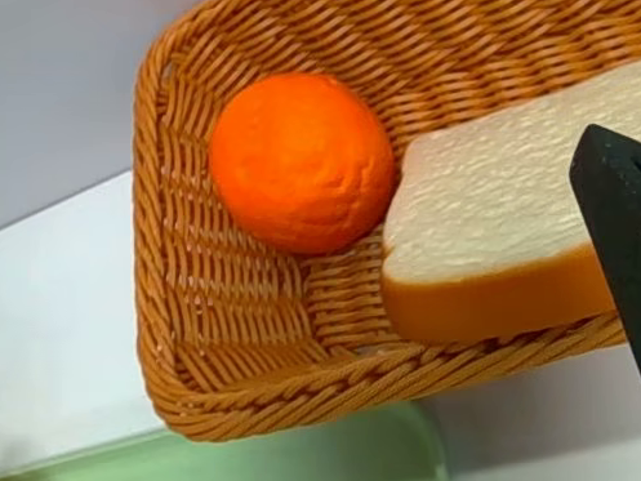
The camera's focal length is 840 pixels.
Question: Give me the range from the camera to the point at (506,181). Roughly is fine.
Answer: Somewhere near 29 centimeters.

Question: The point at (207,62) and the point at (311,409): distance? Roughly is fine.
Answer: roughly 18 centimeters

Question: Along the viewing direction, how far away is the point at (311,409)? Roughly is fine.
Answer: Estimated at 28 centimeters.

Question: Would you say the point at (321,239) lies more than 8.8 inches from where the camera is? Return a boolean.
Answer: True

